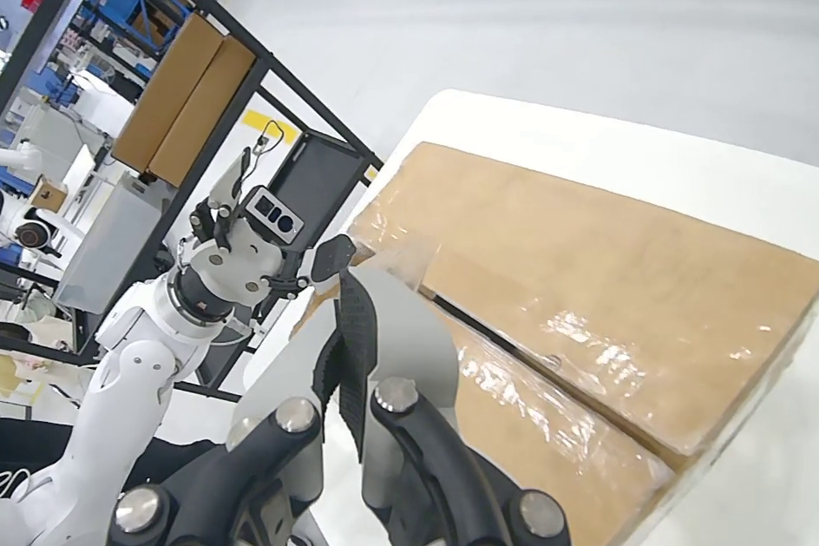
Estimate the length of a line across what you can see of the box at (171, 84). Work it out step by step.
Real size ≈ 29.4 cm
Edge pixels: (125, 163), (208, 23)
Size in the image = √((208 - 125)² + (163 - 23)²) = 163 px
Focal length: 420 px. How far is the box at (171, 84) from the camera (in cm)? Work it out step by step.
Depth = focal length · real size / size in the image = 420 · 29.4 / 163 = 75.8 cm
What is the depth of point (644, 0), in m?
1.025
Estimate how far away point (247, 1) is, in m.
2.646
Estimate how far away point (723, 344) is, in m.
0.199
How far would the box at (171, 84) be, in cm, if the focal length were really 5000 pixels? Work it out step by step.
Depth = focal length · real size / size in the image = 5000 · 29.4 / 163 = 901.8 cm
